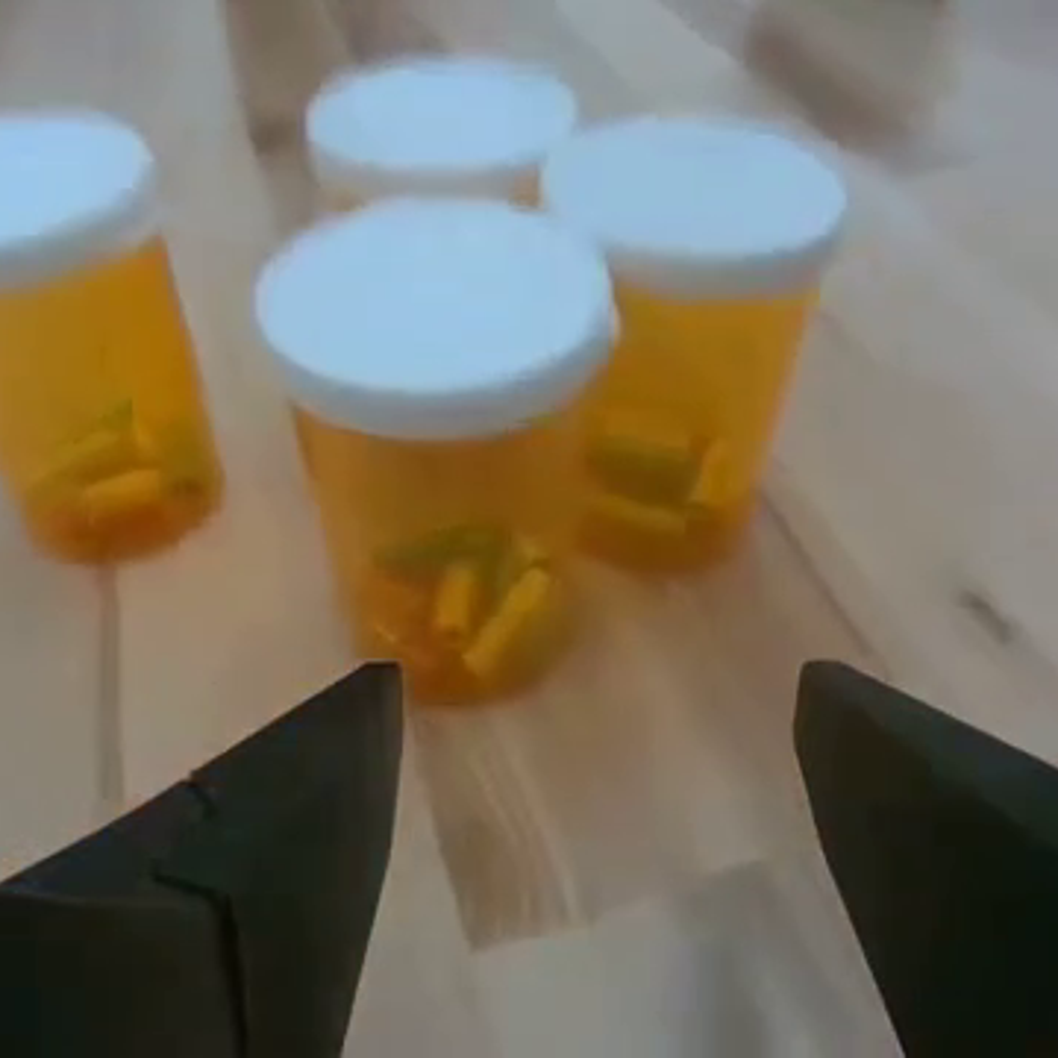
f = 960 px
Measured from the camera, the white-capped orange pill bottle @ <433, 304> is 12 cm away.
Tip to tip, the white-capped orange pill bottle @ <433, 304> measures about 8 cm.
